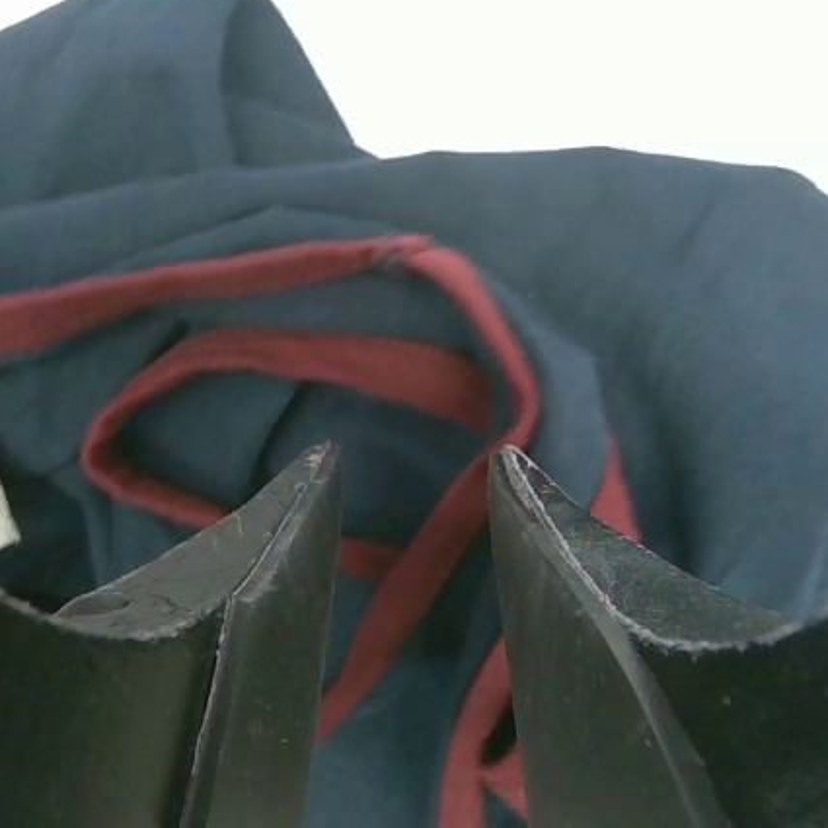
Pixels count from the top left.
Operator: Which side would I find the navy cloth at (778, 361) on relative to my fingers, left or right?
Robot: right
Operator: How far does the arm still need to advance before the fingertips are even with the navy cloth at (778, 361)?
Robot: 1.1 in
